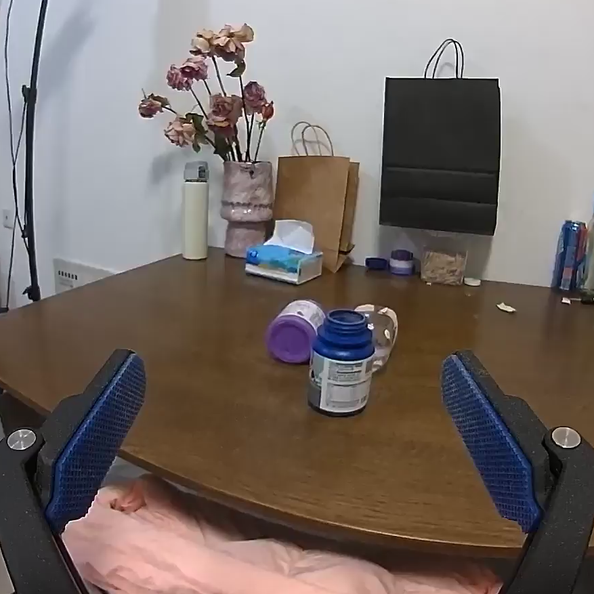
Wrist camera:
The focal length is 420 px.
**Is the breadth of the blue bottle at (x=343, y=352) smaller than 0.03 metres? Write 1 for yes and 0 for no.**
0

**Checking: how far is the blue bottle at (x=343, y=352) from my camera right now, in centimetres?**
37.7 centimetres

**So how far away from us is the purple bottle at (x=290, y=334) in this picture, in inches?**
19.3 inches

